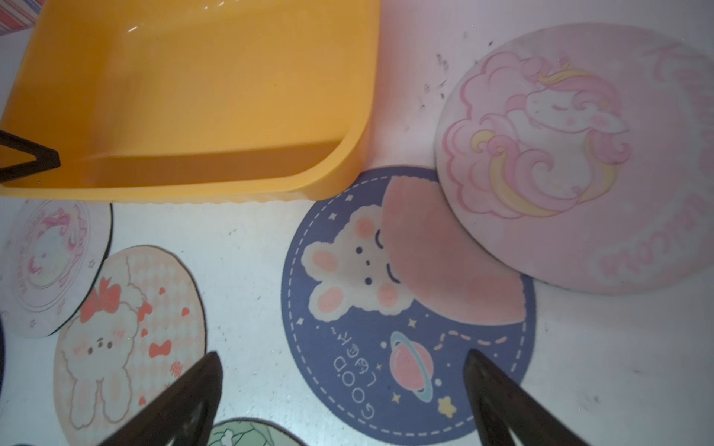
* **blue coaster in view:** Y
